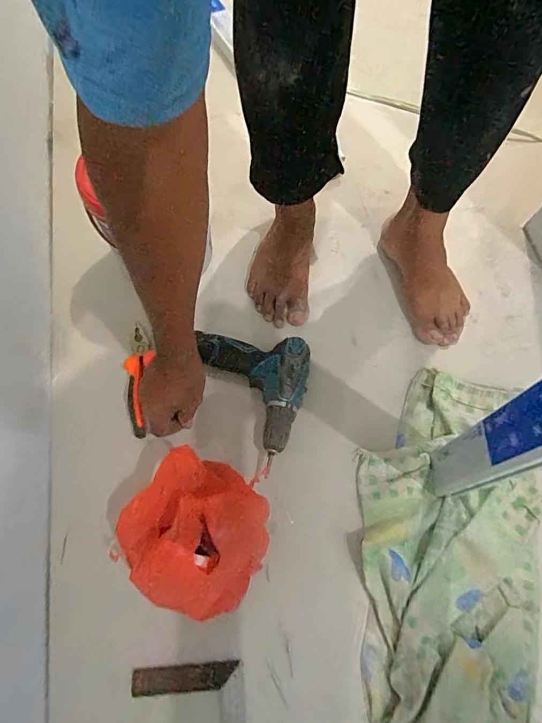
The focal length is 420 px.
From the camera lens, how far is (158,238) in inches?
14.63

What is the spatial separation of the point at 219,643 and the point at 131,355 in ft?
1.398

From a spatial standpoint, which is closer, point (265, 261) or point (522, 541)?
point (522, 541)

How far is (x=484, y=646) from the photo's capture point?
0.509m

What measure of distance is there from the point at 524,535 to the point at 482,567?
0.244ft

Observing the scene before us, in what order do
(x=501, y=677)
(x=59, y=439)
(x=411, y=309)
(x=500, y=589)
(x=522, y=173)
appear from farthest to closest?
(x=522, y=173), (x=411, y=309), (x=59, y=439), (x=500, y=589), (x=501, y=677)

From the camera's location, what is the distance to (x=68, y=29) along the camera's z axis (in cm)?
23.9

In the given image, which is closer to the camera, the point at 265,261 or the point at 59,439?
the point at 59,439

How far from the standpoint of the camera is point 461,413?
2.144ft

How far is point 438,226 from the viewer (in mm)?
695

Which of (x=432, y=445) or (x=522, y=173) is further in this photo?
(x=522, y=173)

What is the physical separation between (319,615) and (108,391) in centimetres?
44.3

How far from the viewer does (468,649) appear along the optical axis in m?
0.495

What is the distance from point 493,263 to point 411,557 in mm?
548

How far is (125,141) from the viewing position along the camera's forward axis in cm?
31.7

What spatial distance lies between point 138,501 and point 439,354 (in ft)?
1.722

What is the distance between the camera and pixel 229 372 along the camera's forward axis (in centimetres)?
65.3

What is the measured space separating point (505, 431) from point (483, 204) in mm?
783

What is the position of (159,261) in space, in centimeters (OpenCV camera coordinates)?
(-10.2, -9.2, 38.6)

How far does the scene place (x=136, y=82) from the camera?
0.848 ft

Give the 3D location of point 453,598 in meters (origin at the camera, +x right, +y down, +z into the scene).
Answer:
(0.233, 0.302, 0.535)

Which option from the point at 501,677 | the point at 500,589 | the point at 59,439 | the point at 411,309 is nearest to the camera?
the point at 501,677

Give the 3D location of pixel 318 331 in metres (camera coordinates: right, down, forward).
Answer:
(0.083, -0.052, 0.738)
